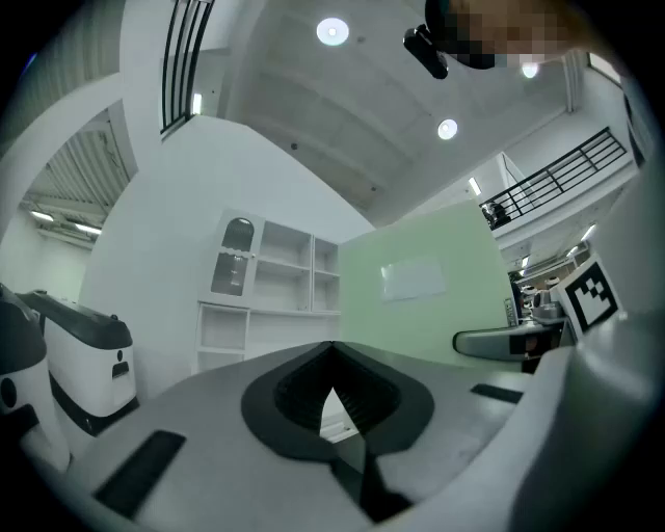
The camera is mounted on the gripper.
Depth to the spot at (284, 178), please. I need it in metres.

about 1.67 metres

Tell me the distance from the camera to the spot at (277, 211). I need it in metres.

about 1.46 metres

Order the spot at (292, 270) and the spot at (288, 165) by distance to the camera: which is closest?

the spot at (292, 270)

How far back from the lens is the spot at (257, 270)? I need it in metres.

about 1.13 metres

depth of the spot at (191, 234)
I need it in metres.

about 0.93 metres

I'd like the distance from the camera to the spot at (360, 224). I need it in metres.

about 2.17 metres

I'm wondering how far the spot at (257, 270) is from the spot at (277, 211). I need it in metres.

about 0.67 metres

